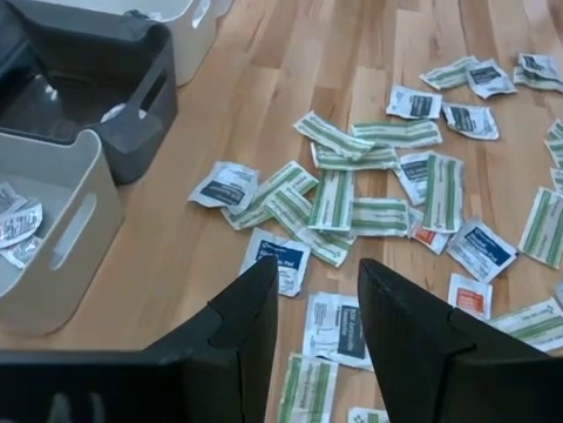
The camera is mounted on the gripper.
Operator: where's the green-and-white strip packet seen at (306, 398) relative to the fingertips? xyz in cm, axes x right, y down, z forward
Robot: (0.1, 10.3, 14.1)
